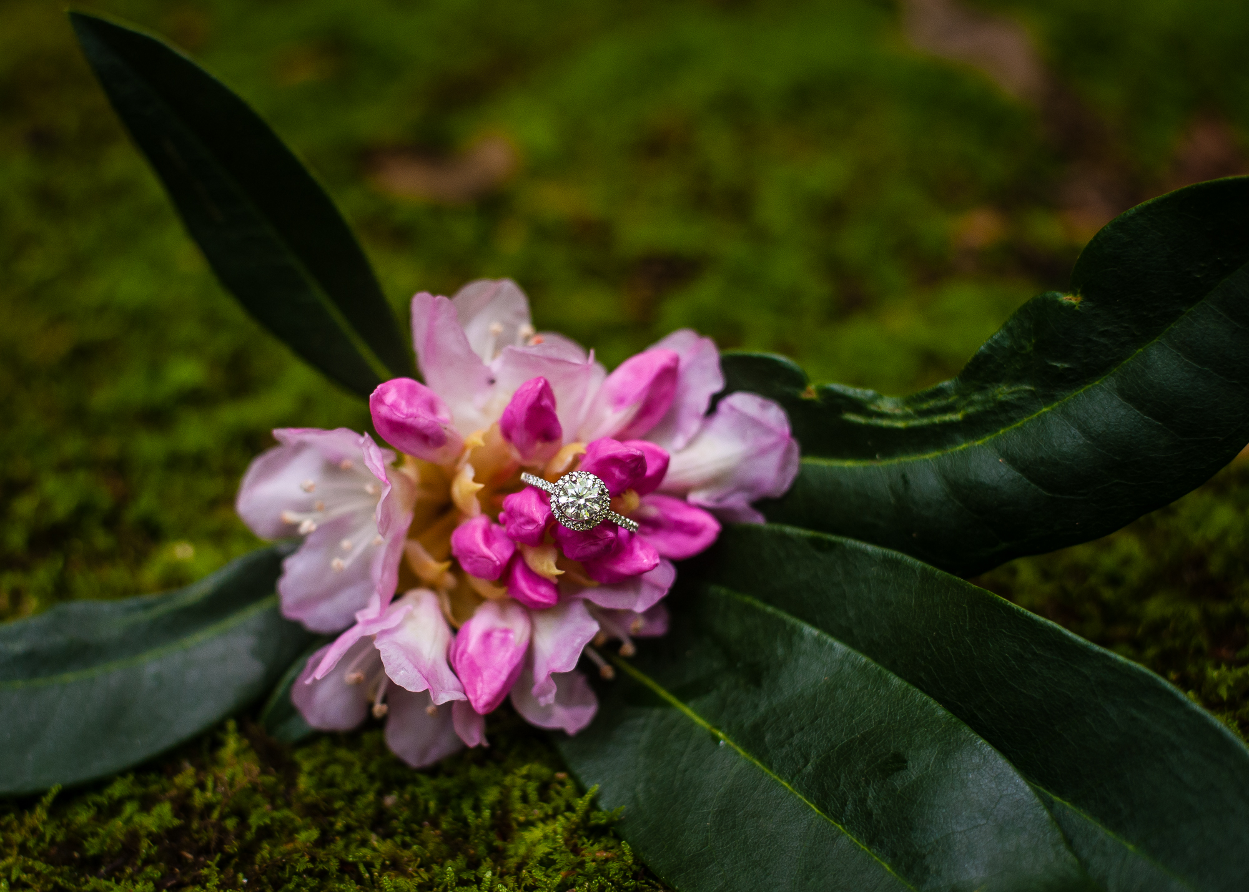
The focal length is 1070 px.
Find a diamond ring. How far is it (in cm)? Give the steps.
Position in the image: (579, 501)
Edges: (521, 475), (636, 526)
Apparent size = sqrt((636 - 521)**2 + (526 - 475)**2) = 126 px
True size ~ 1.7 cm
Depth = focal length * true size / apparent size = 1070 * 1.7 / 126 = 14.4 cm
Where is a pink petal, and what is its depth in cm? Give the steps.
Position in the image: (449, 361)
Edges: (421, 293), (478, 429)
Apparent size = sqrt((478 - 421)**2 + (429 - 293)**2) = 147 px
True size ~ 2.2 cm
Depth = focal length * true size / apparent size = 1070 * 2.2 / 147 = 16.0 cm
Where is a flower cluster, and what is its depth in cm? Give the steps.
Position in the image: (499, 524)
Edges: (293, 688), (743, 392)
Apparent size = sqrt((743 - 293)**2 + (688 - 392)**2) = 539 px
True size ~ 8.0 cm
Depth = focal length * true size / apparent size = 1070 * 8.0 / 539 = 15.9 cm
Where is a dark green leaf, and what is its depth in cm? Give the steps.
Position in the image: (250, 208)
Edges: (81, 13), (388, 376)
Apparent size = sqrt((388 - 81)**2 + (376 - 13)**2) = 475 px
True size ~ 8.1 cm
Depth = focal length * true size / apparent size = 1070 * 8.1 / 475 = 18.2 cm
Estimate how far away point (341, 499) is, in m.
0.166
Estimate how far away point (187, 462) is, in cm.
22.3
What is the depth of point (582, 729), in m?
0.164
